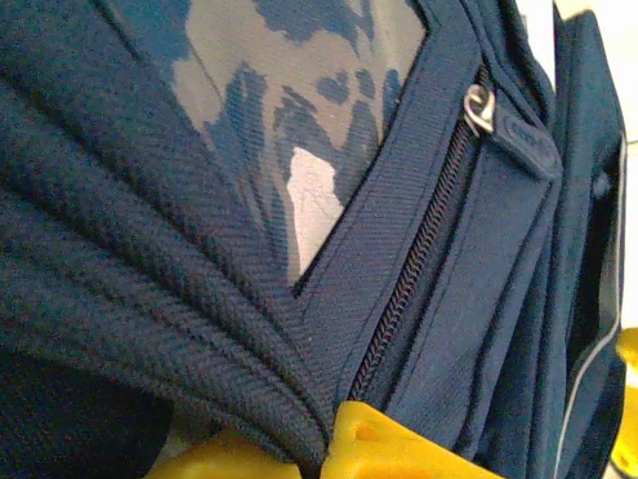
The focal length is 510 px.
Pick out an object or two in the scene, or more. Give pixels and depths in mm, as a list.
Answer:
- zipper (419, 257): 137 mm

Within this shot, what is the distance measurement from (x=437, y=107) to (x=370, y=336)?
2.78 inches

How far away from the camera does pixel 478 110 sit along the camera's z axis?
16.2 cm

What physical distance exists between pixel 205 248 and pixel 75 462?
0.04m

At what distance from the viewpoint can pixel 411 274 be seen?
0.13 metres

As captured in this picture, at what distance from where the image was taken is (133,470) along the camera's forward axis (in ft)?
0.26

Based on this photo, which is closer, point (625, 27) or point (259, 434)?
point (259, 434)

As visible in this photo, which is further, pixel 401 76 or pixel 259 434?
pixel 401 76

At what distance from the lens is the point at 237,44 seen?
100mm

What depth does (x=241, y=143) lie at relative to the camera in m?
0.10

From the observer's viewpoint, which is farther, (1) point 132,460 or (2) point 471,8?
(2) point 471,8

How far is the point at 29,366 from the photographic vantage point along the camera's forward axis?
6.7 cm

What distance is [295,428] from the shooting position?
0.219ft

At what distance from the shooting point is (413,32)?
0.15 meters

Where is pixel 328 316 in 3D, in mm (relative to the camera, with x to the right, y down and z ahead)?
(2, 17, 110)

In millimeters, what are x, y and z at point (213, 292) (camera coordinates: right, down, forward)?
(-13, 6, 60)

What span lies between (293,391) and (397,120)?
8.8cm

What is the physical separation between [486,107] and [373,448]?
0.12 metres
